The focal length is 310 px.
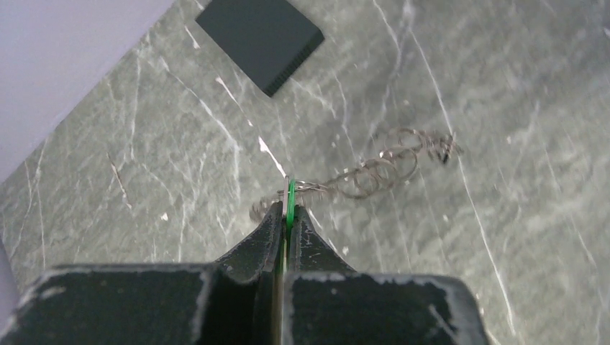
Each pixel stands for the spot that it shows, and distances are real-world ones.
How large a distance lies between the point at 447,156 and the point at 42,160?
0.64 meters

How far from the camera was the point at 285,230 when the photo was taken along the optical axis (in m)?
0.11

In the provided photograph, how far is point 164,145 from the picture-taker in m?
0.45

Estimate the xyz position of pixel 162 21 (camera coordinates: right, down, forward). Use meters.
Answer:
(-0.220, -0.237, 0.479)

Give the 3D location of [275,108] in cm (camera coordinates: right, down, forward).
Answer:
(-3.7, -8.4, 39.7)

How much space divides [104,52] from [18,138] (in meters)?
0.22

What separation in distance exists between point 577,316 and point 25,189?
0.79m

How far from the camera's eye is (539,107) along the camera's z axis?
30.1 cm

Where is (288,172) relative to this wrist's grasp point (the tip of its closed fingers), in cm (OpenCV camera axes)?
(-1.4, -1.9, 23.2)

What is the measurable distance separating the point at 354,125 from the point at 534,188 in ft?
0.62

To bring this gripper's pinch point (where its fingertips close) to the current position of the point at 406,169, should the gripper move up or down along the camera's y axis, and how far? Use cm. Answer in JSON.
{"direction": "up", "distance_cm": 2.3}

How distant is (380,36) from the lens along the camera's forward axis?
36.1 cm

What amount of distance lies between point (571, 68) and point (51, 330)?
0.40 meters

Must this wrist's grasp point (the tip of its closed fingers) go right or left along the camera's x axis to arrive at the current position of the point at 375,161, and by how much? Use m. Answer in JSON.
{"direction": "right", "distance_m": 0.086}

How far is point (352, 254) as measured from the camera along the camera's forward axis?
13.57 inches

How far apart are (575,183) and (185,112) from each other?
0.46 m

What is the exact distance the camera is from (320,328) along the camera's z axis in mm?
30

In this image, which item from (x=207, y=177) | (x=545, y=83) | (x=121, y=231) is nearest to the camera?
(x=545, y=83)

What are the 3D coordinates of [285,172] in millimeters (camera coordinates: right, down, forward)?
(-22, -3, 382)

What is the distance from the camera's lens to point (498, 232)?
30.1 cm

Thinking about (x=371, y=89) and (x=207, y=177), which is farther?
(x=207, y=177)

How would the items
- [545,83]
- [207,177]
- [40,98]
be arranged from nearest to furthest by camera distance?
[545,83], [207,177], [40,98]

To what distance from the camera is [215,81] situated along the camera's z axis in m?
0.43

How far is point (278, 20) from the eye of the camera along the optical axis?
15.01 inches

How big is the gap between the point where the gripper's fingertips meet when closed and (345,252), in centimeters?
21.6

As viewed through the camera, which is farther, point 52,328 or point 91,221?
point 91,221
